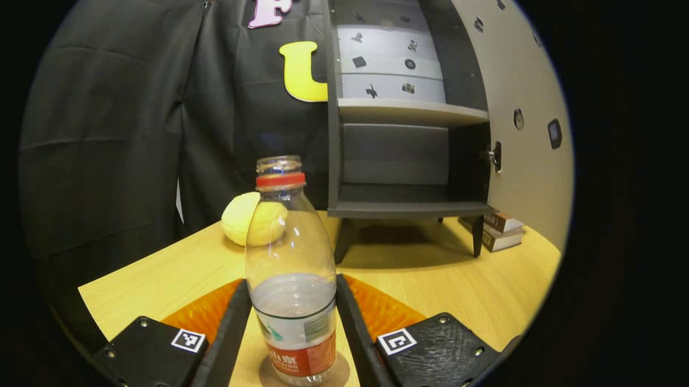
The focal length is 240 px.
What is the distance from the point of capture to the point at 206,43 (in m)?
0.819

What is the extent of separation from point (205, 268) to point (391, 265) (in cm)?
42.2

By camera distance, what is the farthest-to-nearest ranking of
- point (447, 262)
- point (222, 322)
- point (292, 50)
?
point (292, 50), point (447, 262), point (222, 322)

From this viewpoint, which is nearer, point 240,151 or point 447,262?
point 447,262

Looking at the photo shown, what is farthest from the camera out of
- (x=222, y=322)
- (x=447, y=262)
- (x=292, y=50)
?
(x=292, y=50)

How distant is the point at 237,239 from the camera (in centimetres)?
52.9

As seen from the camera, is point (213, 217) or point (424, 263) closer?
point (424, 263)

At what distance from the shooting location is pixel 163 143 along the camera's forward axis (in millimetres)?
852

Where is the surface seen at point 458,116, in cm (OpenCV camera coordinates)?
(26.4, -18.1, 45.2)

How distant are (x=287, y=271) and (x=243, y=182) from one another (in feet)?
3.200

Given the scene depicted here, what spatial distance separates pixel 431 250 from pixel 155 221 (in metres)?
1.156

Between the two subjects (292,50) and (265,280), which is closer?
(265,280)

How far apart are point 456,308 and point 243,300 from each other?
377 mm

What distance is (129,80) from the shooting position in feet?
1.867

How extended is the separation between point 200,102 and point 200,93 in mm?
60

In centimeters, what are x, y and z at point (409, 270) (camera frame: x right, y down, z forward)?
(15.5, 19.7, 49.0)

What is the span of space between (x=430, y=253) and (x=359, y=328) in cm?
52.0

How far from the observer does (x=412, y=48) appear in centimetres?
64.4

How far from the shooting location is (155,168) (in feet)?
2.696

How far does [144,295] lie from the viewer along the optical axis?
269mm

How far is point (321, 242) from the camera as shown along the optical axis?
13.9cm

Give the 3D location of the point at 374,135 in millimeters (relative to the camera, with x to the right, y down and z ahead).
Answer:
(103, -207, 733)

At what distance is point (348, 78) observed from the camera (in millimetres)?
671
